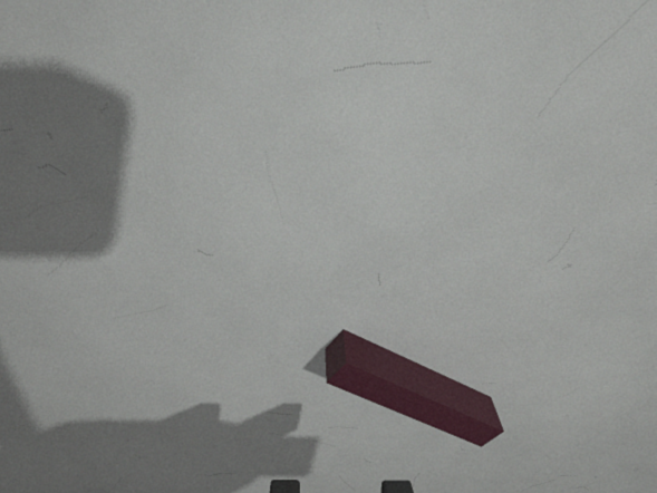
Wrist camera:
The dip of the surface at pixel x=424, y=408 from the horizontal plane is 0°.
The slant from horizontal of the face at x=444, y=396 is 90°.
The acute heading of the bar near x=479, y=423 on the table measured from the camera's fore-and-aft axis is 54°.
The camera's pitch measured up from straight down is 34°.
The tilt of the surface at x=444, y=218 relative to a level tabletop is 0°.
